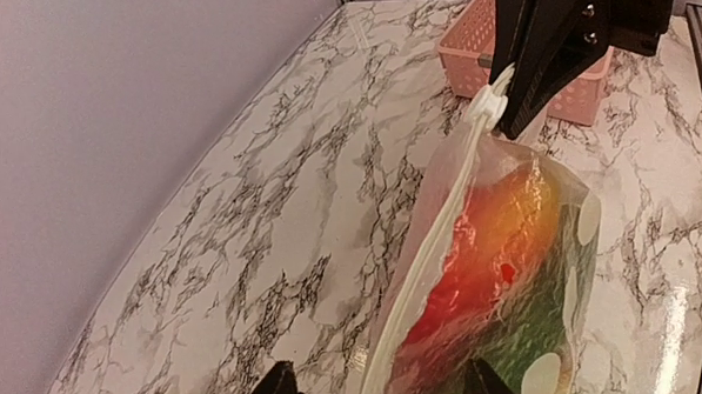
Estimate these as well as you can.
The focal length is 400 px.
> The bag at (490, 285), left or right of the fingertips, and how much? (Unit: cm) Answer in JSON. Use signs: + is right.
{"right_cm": 4.3}
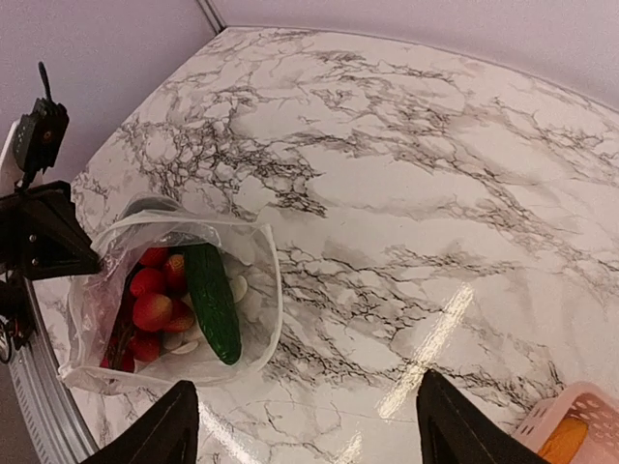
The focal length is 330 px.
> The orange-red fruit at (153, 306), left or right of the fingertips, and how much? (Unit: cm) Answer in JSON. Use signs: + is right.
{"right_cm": -13.5}
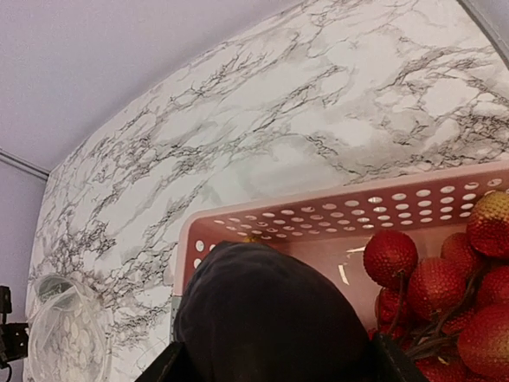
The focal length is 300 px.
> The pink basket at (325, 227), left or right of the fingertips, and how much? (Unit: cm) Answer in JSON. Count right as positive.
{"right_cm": 4.2}
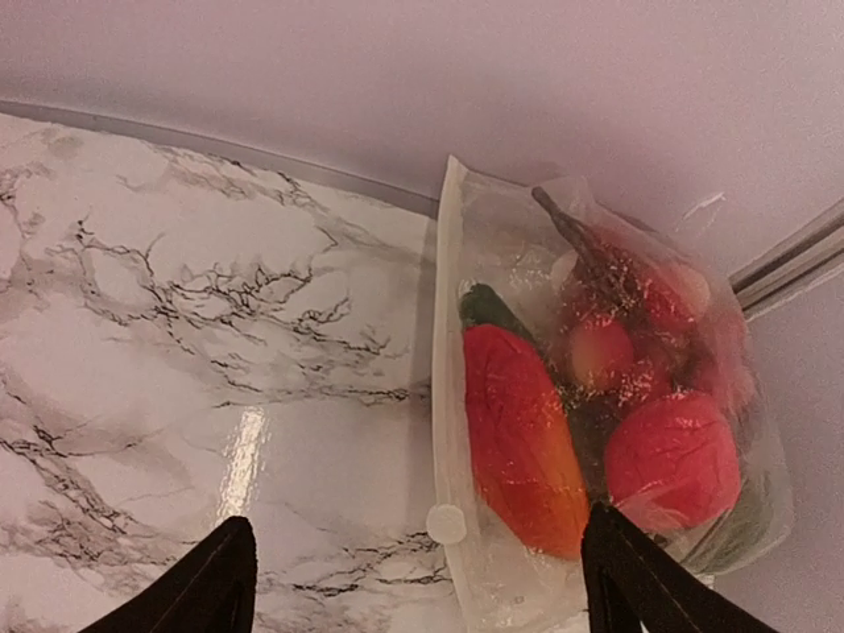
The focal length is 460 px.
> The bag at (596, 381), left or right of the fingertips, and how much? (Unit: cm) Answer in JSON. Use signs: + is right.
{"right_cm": 8.6}
